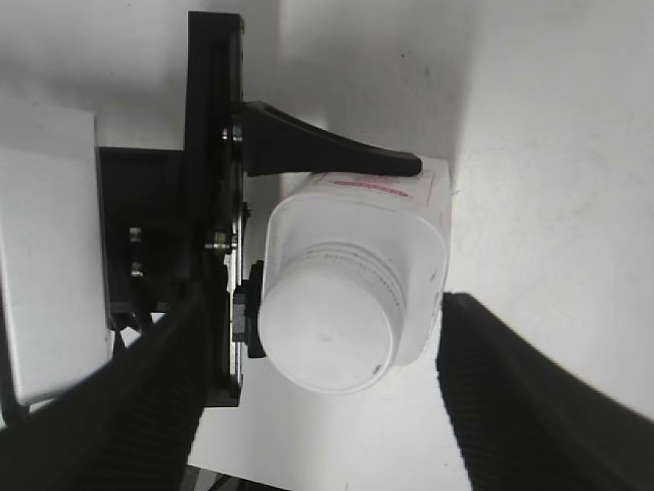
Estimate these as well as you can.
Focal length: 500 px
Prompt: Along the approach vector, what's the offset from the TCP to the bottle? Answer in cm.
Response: 2.8

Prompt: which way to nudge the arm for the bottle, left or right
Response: right

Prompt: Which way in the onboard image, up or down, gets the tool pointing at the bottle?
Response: up

